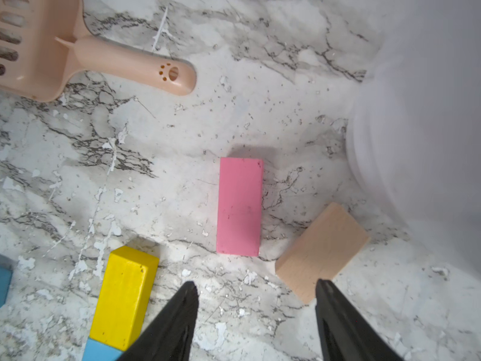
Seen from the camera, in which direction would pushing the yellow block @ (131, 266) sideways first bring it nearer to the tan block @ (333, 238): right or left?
right

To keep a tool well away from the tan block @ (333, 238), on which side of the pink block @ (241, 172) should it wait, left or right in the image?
left

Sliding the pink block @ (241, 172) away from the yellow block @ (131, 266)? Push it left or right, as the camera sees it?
right

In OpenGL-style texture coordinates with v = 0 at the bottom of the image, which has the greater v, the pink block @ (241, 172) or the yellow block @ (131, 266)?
the pink block

